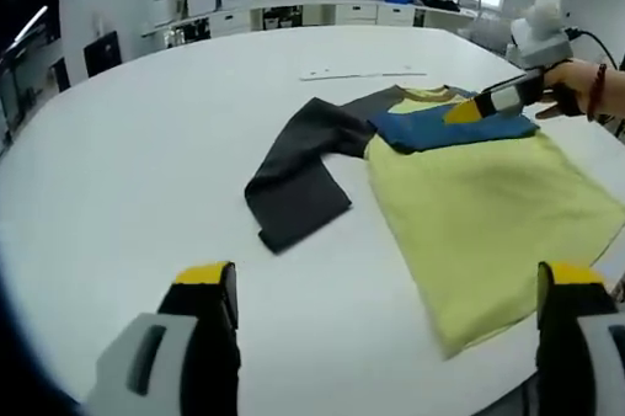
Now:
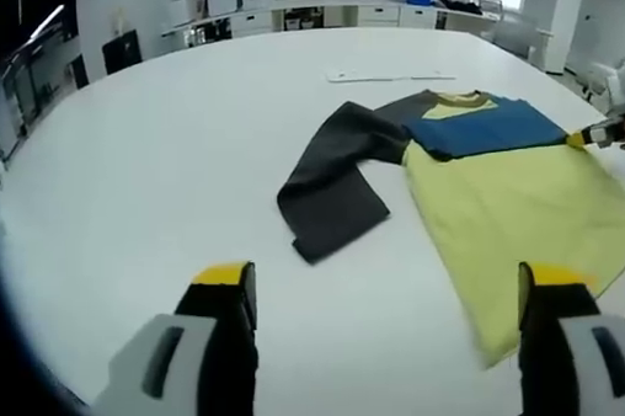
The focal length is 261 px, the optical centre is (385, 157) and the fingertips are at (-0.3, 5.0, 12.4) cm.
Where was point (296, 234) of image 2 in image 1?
[262, 225]
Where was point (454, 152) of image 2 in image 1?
[417, 145]
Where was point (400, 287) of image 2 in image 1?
[360, 276]
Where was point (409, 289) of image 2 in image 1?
[368, 278]
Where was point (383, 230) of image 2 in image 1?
[344, 221]
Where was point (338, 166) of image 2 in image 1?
[304, 160]
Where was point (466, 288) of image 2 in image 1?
[425, 278]
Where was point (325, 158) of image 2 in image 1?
[292, 152]
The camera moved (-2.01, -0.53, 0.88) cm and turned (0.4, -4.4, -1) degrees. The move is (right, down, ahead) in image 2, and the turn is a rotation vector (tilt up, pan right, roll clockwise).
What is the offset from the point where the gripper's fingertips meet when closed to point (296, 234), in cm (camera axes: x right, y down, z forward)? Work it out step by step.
Match in image 1: (262, 225)
Lens distortion: too large to triangulate
Estimated depth: about 22.3 cm
Right of the camera: about -8.2 cm
Down from the camera: about 7.1 cm
From the fingertips = (right, down, depth) - fingertips = (-8.2, 7.1, 22.3) - (-0.3, 5.0, 12.4) = (-7.9, 2.1, 9.9) cm
Between the fingers? no
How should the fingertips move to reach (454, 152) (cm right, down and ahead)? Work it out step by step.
Match in image 1: (417, 145)
Lens distortion: too large to triangulate
Estimated depth: about 32.8 cm
Right of the camera: about 9.0 cm
Down from the camera: about -0.7 cm
From the fingertips = (right, down, depth) - fingertips = (9.0, -0.7, 32.8) - (-0.3, 5.0, 12.4) = (9.3, -5.7, 20.4) cm
Between the fingers? no
